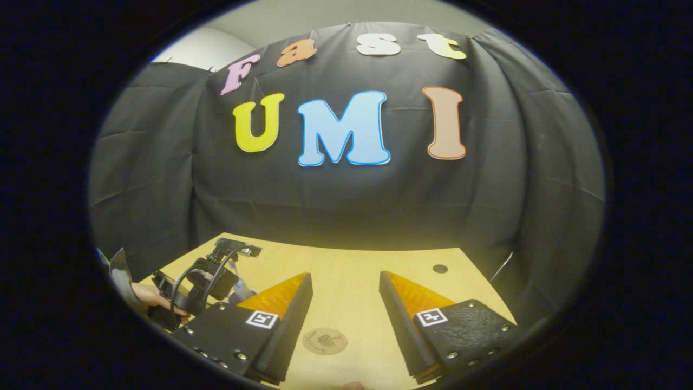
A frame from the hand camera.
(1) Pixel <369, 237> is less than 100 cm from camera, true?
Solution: Yes
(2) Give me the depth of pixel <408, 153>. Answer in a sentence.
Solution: It's 54.5 cm away.
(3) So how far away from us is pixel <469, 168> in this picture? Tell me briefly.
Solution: Around 51.3 cm.
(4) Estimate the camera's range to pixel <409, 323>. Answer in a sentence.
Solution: I'd say 6.7 cm.
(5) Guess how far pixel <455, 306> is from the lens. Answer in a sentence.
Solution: It's roughly 6.6 cm from the lens.
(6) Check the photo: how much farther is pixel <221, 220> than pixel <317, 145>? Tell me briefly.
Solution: 18.0 cm farther.
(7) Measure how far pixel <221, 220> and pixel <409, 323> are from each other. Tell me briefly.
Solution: About 107.0 cm, straight-line.
